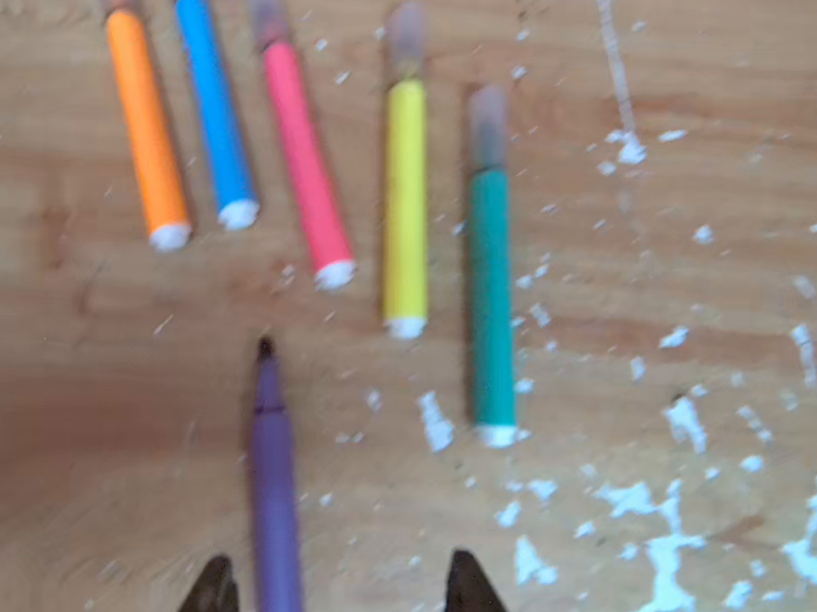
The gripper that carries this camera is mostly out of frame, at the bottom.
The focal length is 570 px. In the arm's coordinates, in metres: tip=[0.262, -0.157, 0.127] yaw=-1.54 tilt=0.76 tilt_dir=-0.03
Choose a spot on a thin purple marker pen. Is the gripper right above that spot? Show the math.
Thin purple marker pen: pixel (276, 564)
Spot straight below the gripper: (306, 510)
Error right in the image: about -0.010 m
Error up in the image: about -0.015 m
Image right, in the arm's axes = (cos(yaw), sin(yaw)) = (cos(-1.54), sin(-1.54)) = (0.031, -1.000)
Image up, in the arm's axes = (-sin(yaw), cos(yaw)) = (1.000, 0.031)
Move = error right * image right + error up * image up = -0.010 * (0.031, -1.000) + (-0.015) * (1.000, 0.031) = (-0.015, 0.010) m
Goal = tip + move = (0.262, -0.157) + (-0.015, 0.010) = (0.247, -0.147) m
Length of the move = sqrt((-0.015)^2 + 0.010^2) = 0.018 m
Lined up (within 0.02 m)? 0.018 < 0.02, so yes
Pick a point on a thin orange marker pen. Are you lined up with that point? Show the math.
Thin orange marker pen: pixel (147, 122)
Spot straight below the gripper: (306, 510)
Error right in the image: about -0.064 m
Error up in the image: about 0.137 m
Image right, in the arm's axes = (cos(yaw), sin(yaw)) = (cos(-1.54), sin(-1.54)) = (0.031, -1.000)
Image up, in the arm's axes = (-sin(yaw), cos(yaw)) = (1.000, 0.031)
Move = error right * image right + error up * image up = -0.064 * (0.031, -1.000) + 0.137 * (1.000, 0.031) = (0.135, 0.068) m
Goal = tip + move = (0.262, -0.157) + (0.135, 0.068) = (0.397, -0.089) m
Length of the move = sqrt(0.135^2 + 0.068^2) = 0.151 m
Lined up (within 0.02 m)? 0.151 >= 0.02, so no
